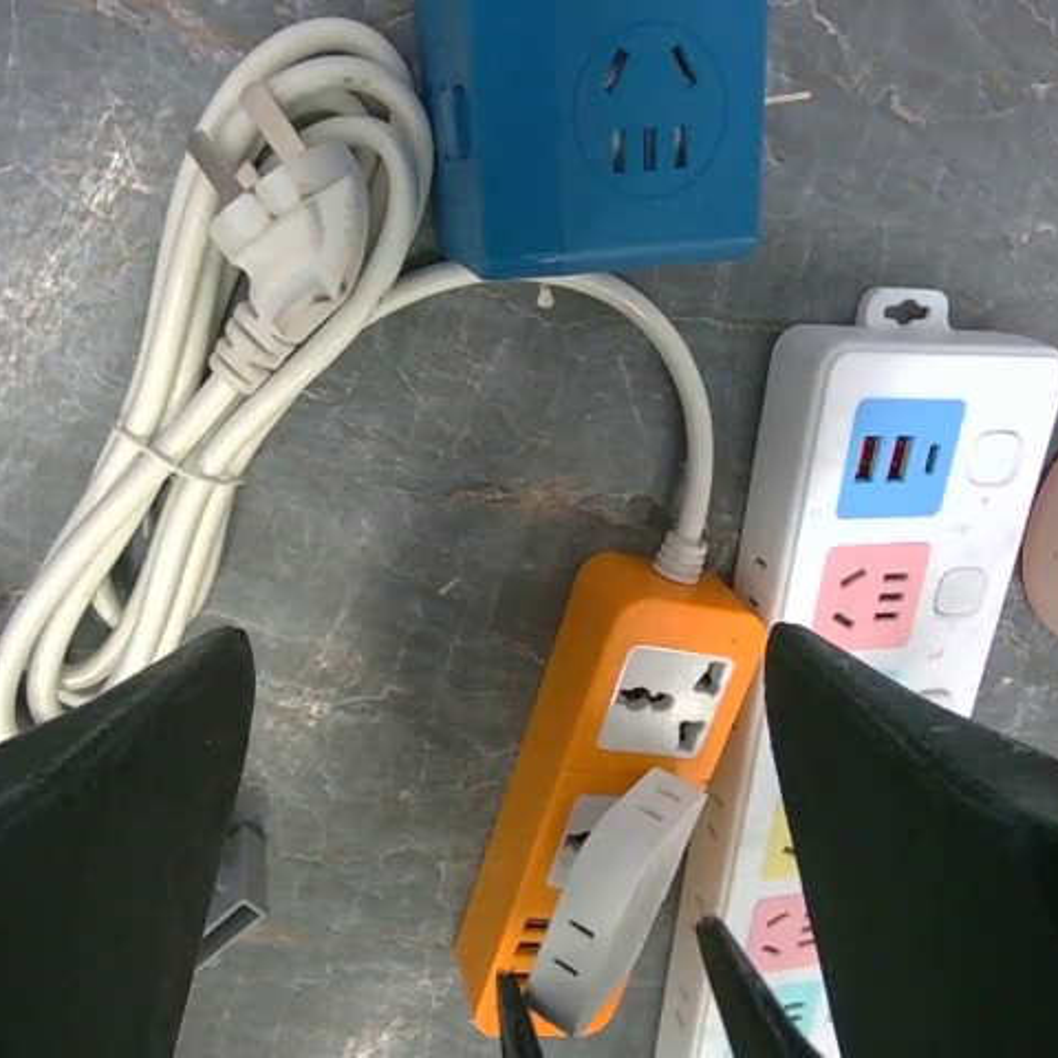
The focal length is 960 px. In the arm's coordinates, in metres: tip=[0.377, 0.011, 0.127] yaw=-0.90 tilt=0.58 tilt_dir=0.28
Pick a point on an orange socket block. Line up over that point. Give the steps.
Orange socket block: pixel (635, 715)
Going straight down, the gripper lands at: (403, 455)
Offset right in the image ~ 0.057 m
Offset up in the image ~ -0.072 m
Image right, in the arm's axes = (cos(yaw), sin(yaw)) = (cos(-0.90), sin(-0.90)) = (0.622, -0.783)
Image up, in the arm's axes = (-sin(yaw), cos(yaw)) = (0.783, 0.622)
Move = offset right * image right + offset up * image up = 0.057 * (0.622, -0.783) + (-0.072) * (0.783, 0.622) = (-0.021, -0.089) m
Target = tip + move = (0.377, 0.011) + (-0.021, -0.089) = (0.356, -0.078) m
Length of the move = sqrt((-0.021)**2 + (-0.089)**2) = 0.091 m
Lined up to begin with (within 0.02 m)? 0.091 >= 0.02, so no
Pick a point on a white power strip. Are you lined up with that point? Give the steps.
White power strip: pixel (909, 406)
Going straight down, the gripper lands at: (403, 455)
Offset right in the image ~ 0.131 m
Offset up in the image ~ 0.012 m
Image right, in the arm's axes = (cos(yaw), sin(yaw)) = (cos(-0.90), sin(-0.90)) = (0.622, -0.783)
Image up, in the arm's axes = (-sin(yaw), cos(yaw)) = (0.783, 0.622)
Move = offset right * image right + offset up * image up = 0.131 * (0.622, -0.783) + 0.012 * (0.783, 0.622) = (0.091, -0.095) m
Target = tip + move = (0.377, 0.011) + (0.091, -0.095) = (0.468, -0.084) m
Length of the move = sqrt(0.091**2 + (-0.095)**2) = 0.132 m
Lined up (within 0.02 m)? 0.132 >= 0.02, so no
